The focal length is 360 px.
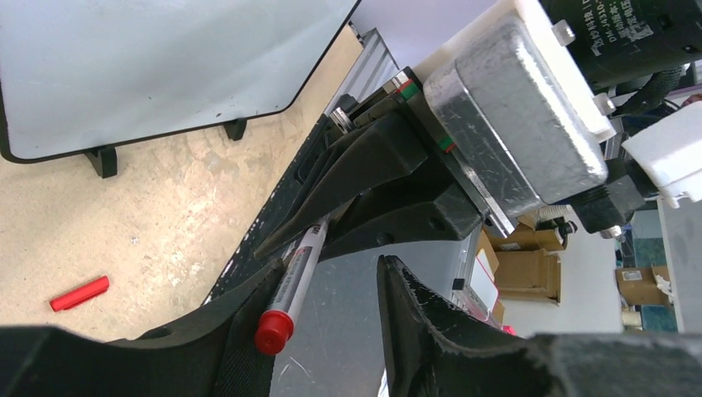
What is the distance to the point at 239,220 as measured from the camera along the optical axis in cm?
43.8

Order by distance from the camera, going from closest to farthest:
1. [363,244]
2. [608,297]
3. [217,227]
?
1. [363,244]
2. [217,227]
3. [608,297]

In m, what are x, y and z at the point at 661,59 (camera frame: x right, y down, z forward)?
(0.108, -0.050, 0.125)

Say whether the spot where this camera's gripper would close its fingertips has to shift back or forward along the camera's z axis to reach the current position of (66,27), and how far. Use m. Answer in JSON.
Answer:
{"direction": "forward", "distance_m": 0.061}

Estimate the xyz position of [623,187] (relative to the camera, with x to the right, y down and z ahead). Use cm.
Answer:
(6.2, -0.3, 8.2)

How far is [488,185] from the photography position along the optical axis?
0.291 feet

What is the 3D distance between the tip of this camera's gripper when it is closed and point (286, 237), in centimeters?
4.9

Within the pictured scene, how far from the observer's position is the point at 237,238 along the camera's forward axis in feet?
1.417

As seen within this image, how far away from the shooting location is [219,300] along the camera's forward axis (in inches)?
3.62

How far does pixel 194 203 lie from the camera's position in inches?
15.64

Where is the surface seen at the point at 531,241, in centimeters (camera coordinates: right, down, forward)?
(130.1, 30.1, 264.0)

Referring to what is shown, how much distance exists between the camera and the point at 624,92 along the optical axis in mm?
193

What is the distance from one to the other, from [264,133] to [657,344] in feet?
1.597

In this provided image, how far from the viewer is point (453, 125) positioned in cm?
8.4

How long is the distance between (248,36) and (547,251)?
2770 mm

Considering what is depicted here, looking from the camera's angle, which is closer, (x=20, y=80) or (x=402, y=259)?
(x=20, y=80)

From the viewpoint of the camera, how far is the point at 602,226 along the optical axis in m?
0.087

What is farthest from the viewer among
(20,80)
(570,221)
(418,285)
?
(570,221)

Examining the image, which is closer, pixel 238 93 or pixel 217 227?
pixel 238 93

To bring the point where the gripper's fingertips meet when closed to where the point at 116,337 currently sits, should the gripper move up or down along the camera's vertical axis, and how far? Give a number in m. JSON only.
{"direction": "down", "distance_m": 0.101}

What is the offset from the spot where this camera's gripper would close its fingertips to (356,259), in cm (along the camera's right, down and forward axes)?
(0.8, 7.2, 44.4)

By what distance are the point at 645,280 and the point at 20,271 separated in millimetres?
2972

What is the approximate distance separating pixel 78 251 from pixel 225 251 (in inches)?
5.59

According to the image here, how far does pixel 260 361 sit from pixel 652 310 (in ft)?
9.743

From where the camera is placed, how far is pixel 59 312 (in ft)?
0.971

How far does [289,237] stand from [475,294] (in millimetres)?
804

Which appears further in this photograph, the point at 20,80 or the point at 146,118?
the point at 146,118
